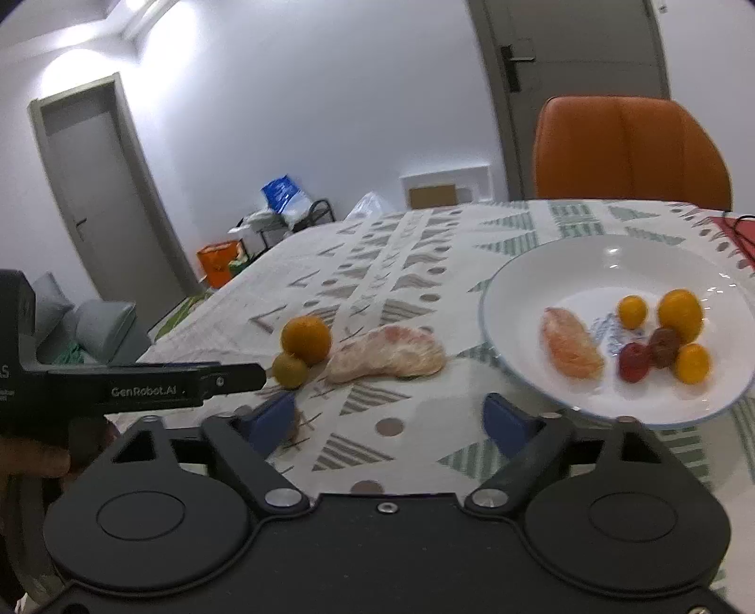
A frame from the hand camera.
Find the true width of the small yellow-green round fruit at (289, 370).
=> ~29 mm
check: width of the similar fruit at (305, 337) < 90 mm?
=> Yes
I'm trying to tell which is farther from the camera, the white plate at (585, 276) or the peeled citrus segment at (572, 353).
=> The white plate
